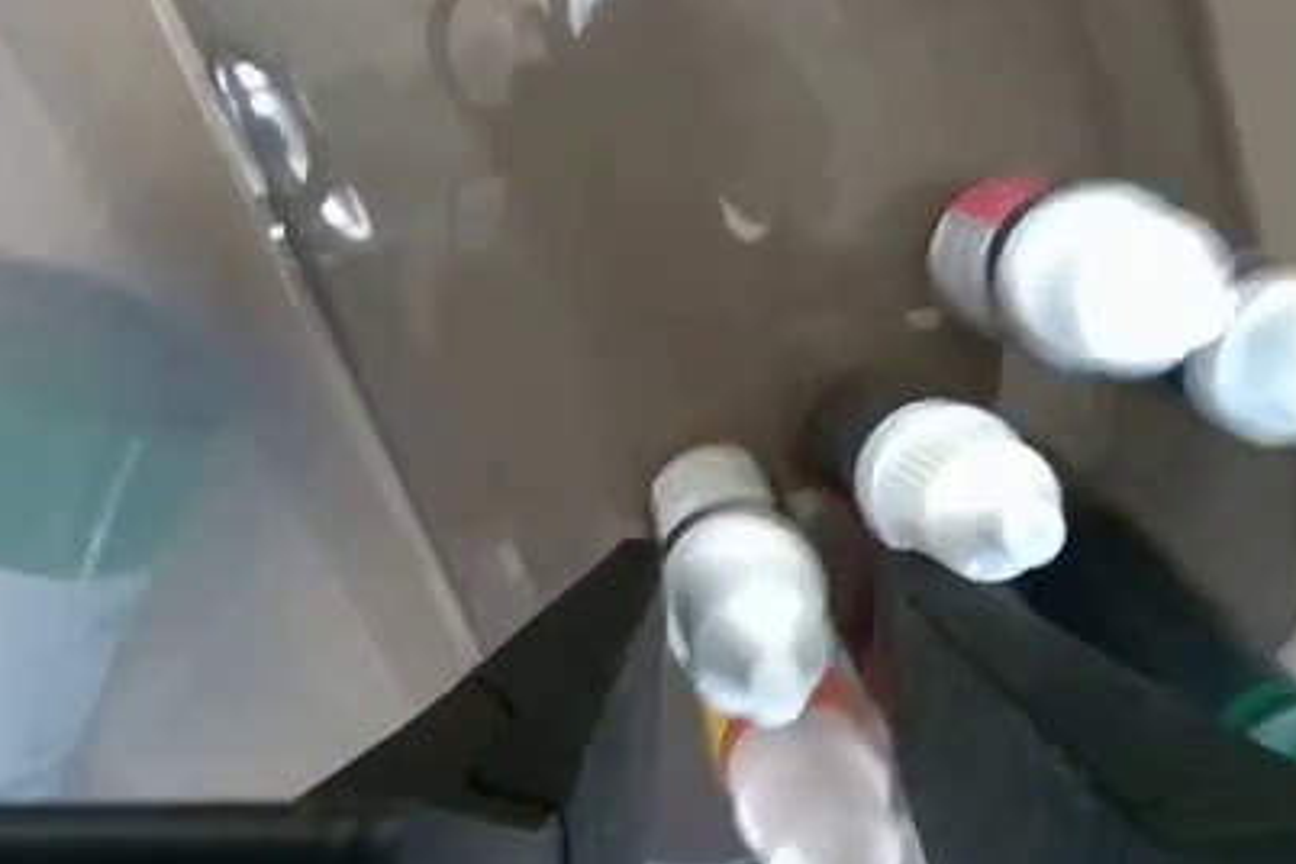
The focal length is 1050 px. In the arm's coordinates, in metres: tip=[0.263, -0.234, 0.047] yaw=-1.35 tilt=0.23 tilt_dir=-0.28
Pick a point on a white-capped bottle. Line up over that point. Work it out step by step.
White-capped bottle: at (746, 620)
Spot straight below the gripper: (773, 587)
Gap right in the picture ≈ -0.004 m
Gap up in the picture ≈ -0.001 m
Picture right, in the arm's axes = (cos(yaw), sin(yaw)) = (cos(-1.35), sin(-1.35)) = (0.219, -0.976)
Picture up, in the arm's axes = (-sin(yaw), cos(yaw)) = (0.976, 0.219)
Move = gap right * picture right + gap up * picture up = -0.004 * (0.219, -0.976) + (-0.001) * (0.976, 0.219) = (-0.002, 0.004) m
New position = tip + move = (0.263, -0.234) + (-0.002, 0.004) = (0.261, -0.230) m
Length of the move = sqrt((-0.002)^2 + 0.004^2) = 0.004 m
Already lined up (within 0.02 m)? 0.004 < 0.02, so yes
